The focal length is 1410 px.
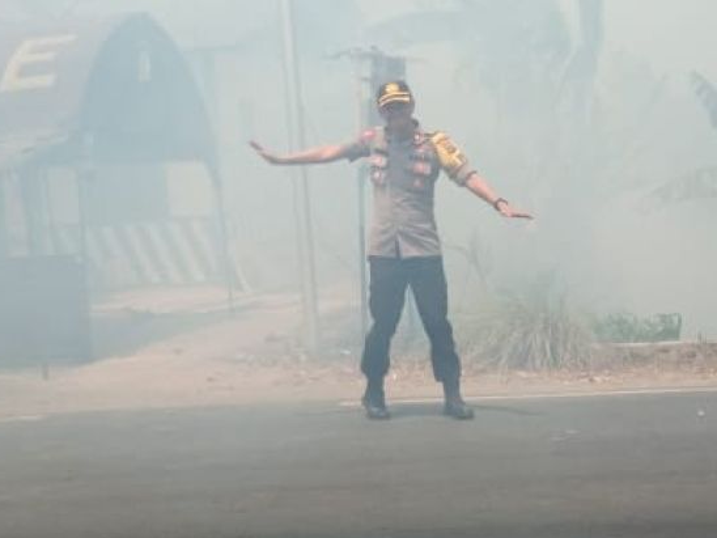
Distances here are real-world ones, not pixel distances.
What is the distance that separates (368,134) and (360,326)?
21.0ft

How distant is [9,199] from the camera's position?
2524 cm

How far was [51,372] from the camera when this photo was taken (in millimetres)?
14498

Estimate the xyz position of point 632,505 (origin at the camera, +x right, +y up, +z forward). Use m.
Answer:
(1.09, -0.94, 5.60)

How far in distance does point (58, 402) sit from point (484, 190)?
555 cm

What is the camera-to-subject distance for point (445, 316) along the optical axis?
807 cm

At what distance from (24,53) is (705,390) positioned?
12552mm

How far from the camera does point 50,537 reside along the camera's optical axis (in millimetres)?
5819

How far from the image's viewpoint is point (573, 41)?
24605mm

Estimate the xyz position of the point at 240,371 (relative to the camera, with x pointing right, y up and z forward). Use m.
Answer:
(-1.11, -0.95, 13.18)

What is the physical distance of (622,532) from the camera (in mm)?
5217

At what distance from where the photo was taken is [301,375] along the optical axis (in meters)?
12.4

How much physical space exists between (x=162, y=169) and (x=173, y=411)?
20361 mm

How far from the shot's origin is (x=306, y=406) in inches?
361

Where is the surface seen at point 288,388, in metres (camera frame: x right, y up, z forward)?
(-0.57, -0.98, 11.55)

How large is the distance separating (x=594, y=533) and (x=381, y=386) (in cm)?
313

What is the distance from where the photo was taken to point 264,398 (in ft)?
34.4
